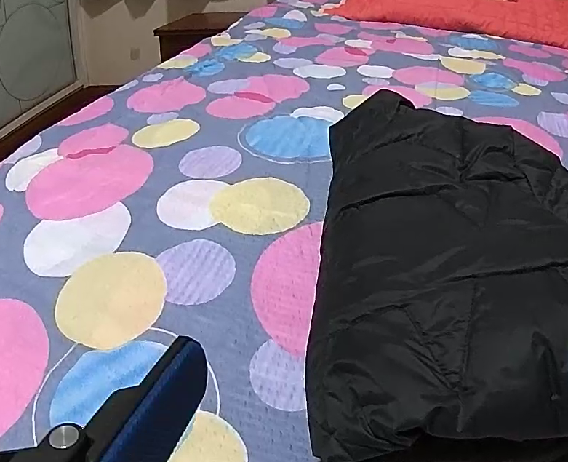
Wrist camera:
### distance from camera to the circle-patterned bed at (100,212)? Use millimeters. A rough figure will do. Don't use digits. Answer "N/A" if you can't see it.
Four hundred fifty-three millimetres.

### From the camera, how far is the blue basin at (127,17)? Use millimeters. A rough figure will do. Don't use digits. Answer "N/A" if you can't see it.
N/A

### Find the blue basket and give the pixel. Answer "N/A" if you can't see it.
N/A

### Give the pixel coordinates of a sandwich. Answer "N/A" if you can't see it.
N/A

